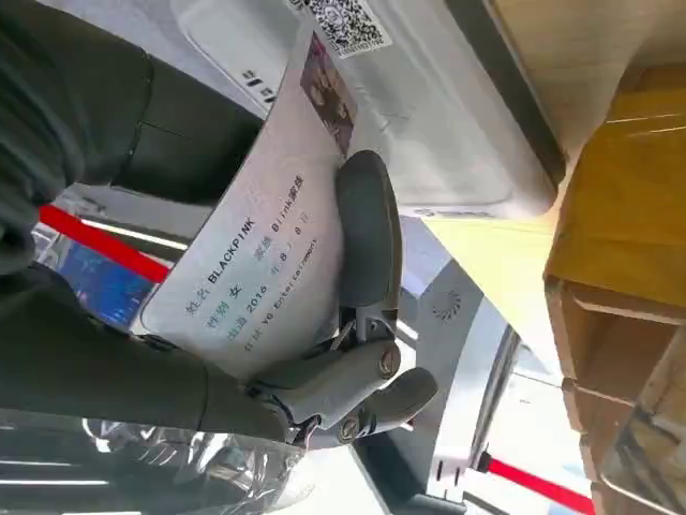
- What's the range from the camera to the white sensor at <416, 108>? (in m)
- The depth is 0.130 meters.
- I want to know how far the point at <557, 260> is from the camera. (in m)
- About 0.105 meters.
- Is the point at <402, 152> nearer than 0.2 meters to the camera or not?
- yes
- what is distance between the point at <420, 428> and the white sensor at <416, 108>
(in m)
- Around 1.151 meters.
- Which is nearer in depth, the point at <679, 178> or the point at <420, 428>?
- I'd say the point at <679, 178>.
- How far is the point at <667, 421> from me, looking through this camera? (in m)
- Maybe 0.071 meters.
